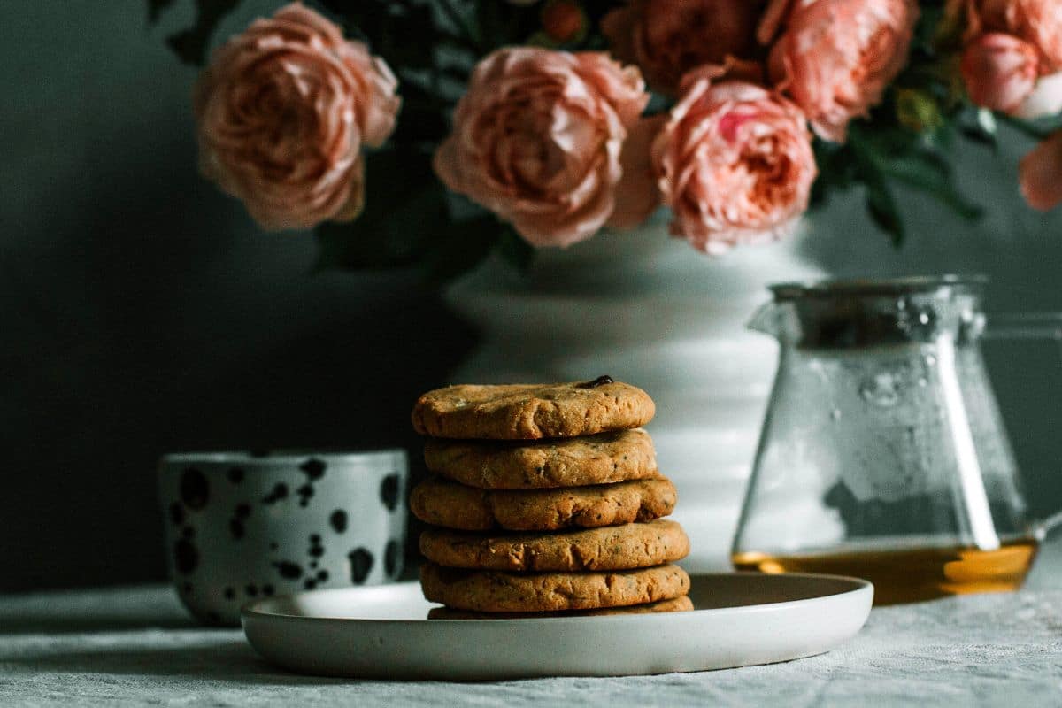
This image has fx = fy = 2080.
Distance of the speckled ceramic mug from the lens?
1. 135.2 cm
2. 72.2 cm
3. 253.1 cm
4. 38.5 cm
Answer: 2. 72.2 cm
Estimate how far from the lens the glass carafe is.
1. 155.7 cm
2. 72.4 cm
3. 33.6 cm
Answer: 2. 72.4 cm
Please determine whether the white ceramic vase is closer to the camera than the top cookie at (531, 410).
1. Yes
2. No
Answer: 2. No
